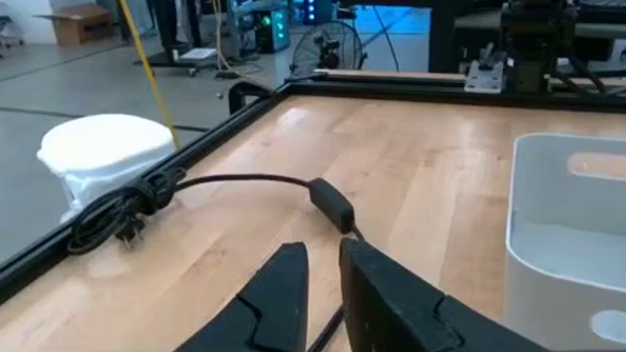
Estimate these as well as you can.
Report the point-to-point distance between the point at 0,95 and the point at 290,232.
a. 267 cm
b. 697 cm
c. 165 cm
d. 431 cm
d

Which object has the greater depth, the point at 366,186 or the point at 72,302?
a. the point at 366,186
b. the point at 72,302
a

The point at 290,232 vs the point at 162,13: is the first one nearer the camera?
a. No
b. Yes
b

